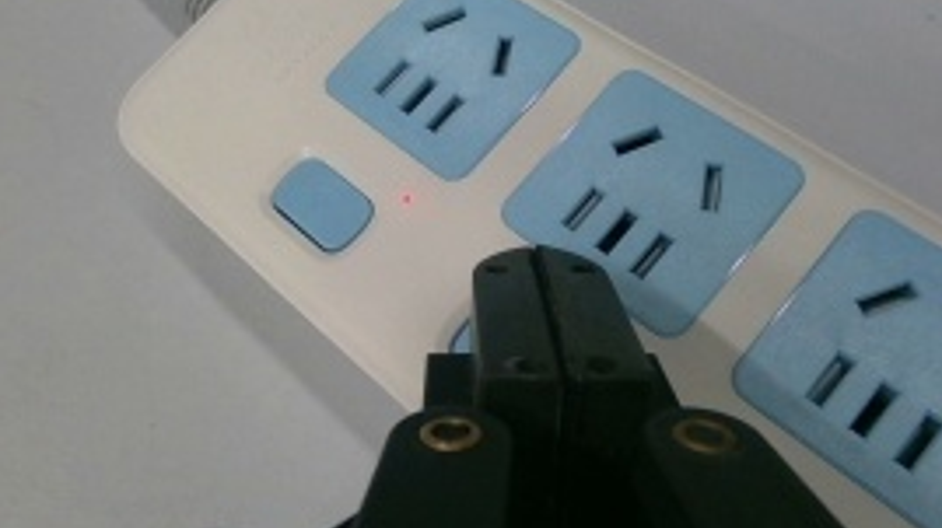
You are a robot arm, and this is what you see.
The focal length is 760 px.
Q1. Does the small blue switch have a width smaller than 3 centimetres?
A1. Yes

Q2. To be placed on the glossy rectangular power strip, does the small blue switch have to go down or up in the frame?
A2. up

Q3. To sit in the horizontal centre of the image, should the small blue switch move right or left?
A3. right

